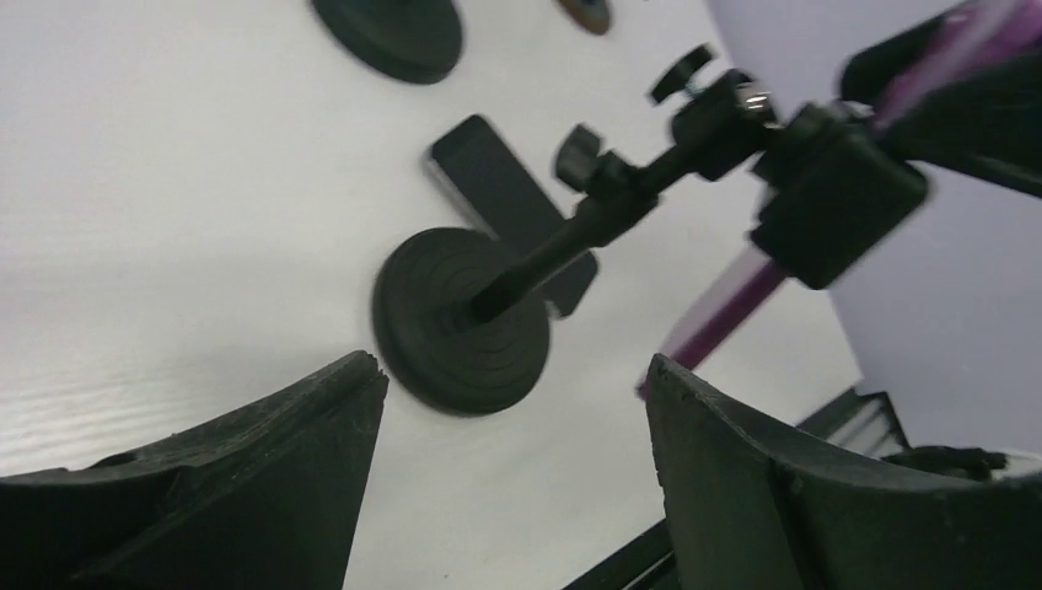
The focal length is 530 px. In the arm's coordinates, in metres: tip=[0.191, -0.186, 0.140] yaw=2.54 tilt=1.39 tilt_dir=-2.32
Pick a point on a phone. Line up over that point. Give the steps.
Phone: pixel (483, 177)
Spot straight below the gripper: (337, 435)
Gap right in the image ~ 0.067 m
Gap up in the image ~ 0.178 m
Image right, in the arm's axes = (cos(yaw), sin(yaw)) = (cos(2.54), sin(2.54)) = (-0.824, 0.566)
Image up, in the arm's axes = (-sin(yaw), cos(yaw)) = (-0.566, -0.824)
Move = gap right * image right + gap up * image up = 0.067 * (-0.824, 0.566) + 0.178 * (-0.566, -0.824) = (-0.156, -0.109) m
New position = tip + move = (0.191, -0.186) + (-0.156, -0.109) = (0.035, -0.295) m
Length of the move = sqrt((-0.156)**2 + (-0.109)**2) = 0.190 m
Lined up to begin with (within 0.02 m)? 0.190 >= 0.02, so no
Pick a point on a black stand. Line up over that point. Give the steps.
Black stand: pixel (403, 33)
Spot straight below the gripper: (337, 435)
Gap right in the image ~ -0.005 m, ignoring height (the point only appears right of the landing spot because of the viewpoint)
Gap up in the image ~ 0.253 m
Image right, in the arm's axes = (cos(yaw), sin(yaw)) = (cos(2.54), sin(2.54)) = (-0.824, 0.566)
Image up, in the arm's axes = (-sin(yaw), cos(yaw)) = (-0.566, -0.824)
Move = gap right * image right + gap up * image up = -0.005 * (-0.824, 0.566) + 0.253 * (-0.566, -0.824) = (-0.139, -0.211) m
New position = tip + move = (0.191, -0.186) + (-0.139, -0.211) = (0.052, -0.397) m
Length of the move = sqrt((-0.139)**2 + (-0.211)**2) = 0.253 m
Lined up to begin with (within 0.02 m)? 0.253 >= 0.02, so no
